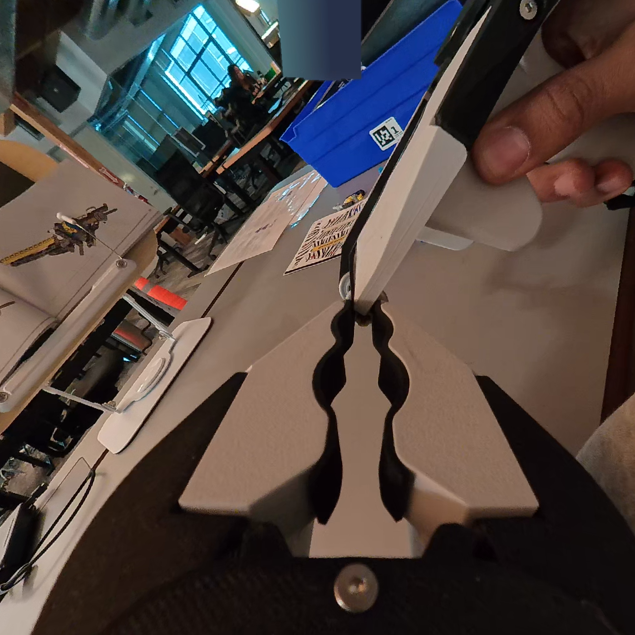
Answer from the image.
Q: the depth at the stand at (121, 264)? Answer in a sentence.
A: The depth is 0.50 m.
Q: The spot at (263, 380): less than 0.04 m from camera?
A: no
Q: Please report the distance between the lens and the spot at (116, 390). Answer in a sentence.
A: It's roughly 2.34 m from the lens.
Q: How far is the stand at (121, 264) away from the spot at (230, 222)? Answer in a sentence.
A: They're about 4.75 m apart.
Q: For this image, determine the depth of the spot at (180, 186). Tell me briefly.
A: Estimated at 4.12 m.
